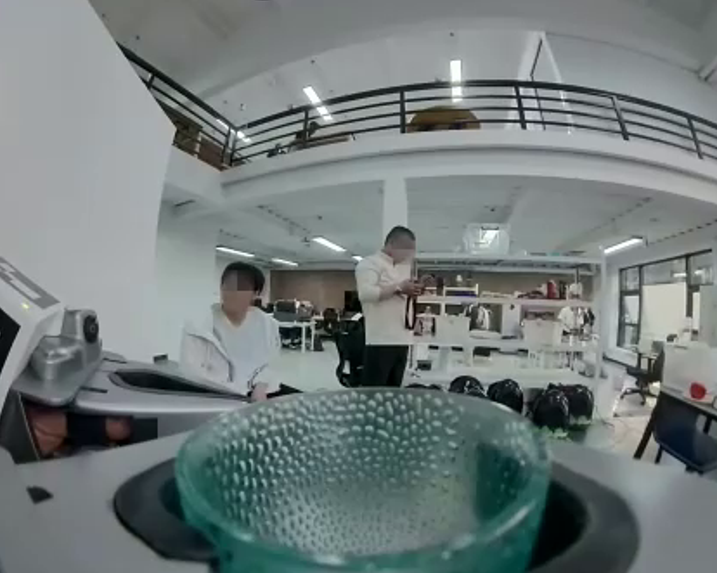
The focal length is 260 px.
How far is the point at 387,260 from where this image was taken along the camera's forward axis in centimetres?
176.8

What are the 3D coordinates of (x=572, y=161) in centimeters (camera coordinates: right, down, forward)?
(203.9, -123.6, 201.0)

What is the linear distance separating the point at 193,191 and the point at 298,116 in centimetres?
182.3

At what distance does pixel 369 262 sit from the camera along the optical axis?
173.8cm

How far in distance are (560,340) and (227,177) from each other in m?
4.403

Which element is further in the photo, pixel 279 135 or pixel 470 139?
pixel 279 135

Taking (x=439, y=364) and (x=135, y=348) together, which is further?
(x=439, y=364)

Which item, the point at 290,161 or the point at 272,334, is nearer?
the point at 272,334

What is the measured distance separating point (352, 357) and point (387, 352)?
4.594 feet

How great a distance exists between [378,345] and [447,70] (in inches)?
201.09

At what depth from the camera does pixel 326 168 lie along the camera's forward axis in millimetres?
2906

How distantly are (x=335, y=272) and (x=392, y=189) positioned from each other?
13.200 feet

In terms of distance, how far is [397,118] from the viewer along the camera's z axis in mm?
3007

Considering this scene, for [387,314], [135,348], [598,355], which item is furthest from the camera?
[598,355]

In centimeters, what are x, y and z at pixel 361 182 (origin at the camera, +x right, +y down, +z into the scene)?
(2.8, -113.5, 279.0)

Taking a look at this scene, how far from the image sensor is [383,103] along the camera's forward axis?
2946 millimetres

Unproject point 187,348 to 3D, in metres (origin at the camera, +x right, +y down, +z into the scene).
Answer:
(-0.806, 0.283, 1.090)

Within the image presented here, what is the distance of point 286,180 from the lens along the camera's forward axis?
3109mm

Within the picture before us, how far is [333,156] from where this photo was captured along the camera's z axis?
2.784 metres

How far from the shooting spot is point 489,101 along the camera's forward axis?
8.683 feet

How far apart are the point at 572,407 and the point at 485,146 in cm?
249.0

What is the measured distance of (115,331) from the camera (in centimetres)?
96.3

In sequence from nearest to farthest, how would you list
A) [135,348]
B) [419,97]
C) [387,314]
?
[135,348]
[387,314]
[419,97]
